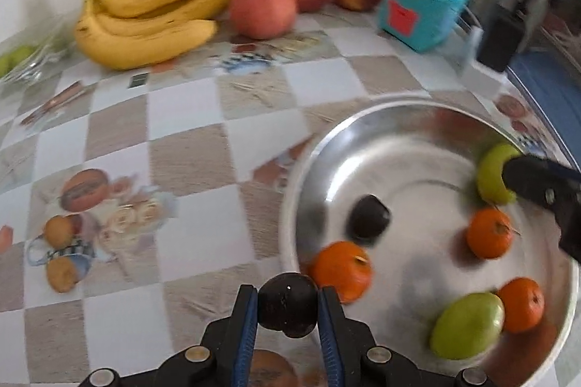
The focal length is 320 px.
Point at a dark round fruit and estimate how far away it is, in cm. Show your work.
Pixel: (368, 220)
Endpoints: (353, 208), (381, 234)
Span in pixels = √((381 - 353)² + (234 - 208)²) = 38 px
True span ≈ 2.5 cm
Depth = focal length × true span / span in pixels = 320 × 2.5 / 38 = 21.1 cm
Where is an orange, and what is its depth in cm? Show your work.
Pixel: (342, 267)
Endpoints: (319, 253), (368, 287)
Span in pixels = √((368 - 319)² + (287 - 253)²) = 60 px
True span ≈ 3.5 cm
Depth = focal length × true span / span in pixels = 320 × 3.5 / 60 = 18.7 cm
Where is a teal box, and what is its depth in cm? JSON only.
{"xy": [423, 3], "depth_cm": 25.6}
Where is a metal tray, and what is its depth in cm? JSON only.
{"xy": [411, 151], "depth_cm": 24.3}
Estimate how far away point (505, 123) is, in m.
0.267
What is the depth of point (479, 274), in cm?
19.9
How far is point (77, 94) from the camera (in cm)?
28.4
